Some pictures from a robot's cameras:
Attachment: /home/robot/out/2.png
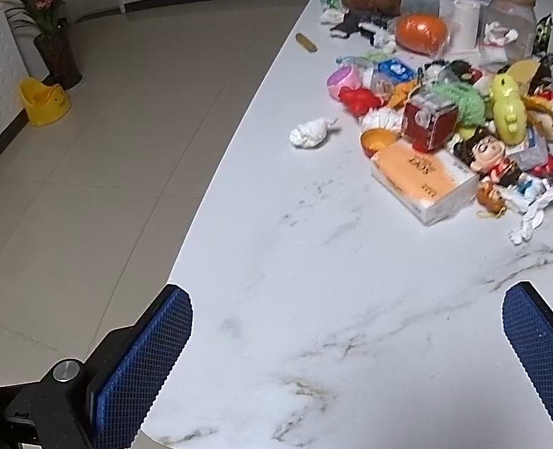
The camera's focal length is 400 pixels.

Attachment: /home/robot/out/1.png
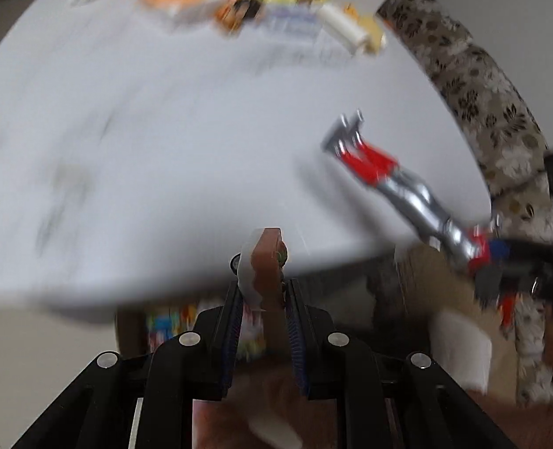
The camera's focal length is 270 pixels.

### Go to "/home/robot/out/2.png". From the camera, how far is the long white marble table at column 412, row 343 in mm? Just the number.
365

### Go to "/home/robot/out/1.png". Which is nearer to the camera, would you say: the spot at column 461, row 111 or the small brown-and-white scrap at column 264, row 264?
small brown-and-white scrap at column 264, row 264

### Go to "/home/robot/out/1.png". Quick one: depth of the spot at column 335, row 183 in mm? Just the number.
249

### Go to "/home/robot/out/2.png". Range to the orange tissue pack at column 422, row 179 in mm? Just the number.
448

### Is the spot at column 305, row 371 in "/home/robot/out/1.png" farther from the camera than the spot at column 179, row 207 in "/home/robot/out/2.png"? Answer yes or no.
No

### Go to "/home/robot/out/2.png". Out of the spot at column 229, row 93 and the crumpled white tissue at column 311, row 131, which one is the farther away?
spot at column 229, row 93

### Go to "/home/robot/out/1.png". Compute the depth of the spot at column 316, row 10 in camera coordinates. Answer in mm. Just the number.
337

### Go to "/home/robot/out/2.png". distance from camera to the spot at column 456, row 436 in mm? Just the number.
297

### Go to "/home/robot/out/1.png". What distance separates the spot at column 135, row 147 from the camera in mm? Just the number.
190

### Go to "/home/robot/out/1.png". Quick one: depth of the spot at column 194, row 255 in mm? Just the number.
181

